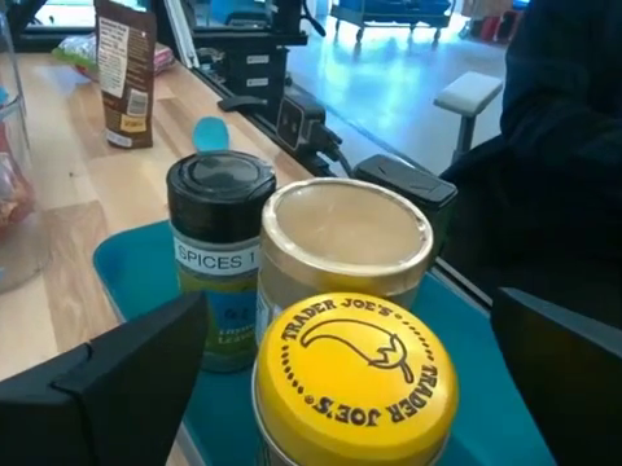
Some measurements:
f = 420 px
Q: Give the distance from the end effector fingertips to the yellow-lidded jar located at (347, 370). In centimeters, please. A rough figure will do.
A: ~2 cm.
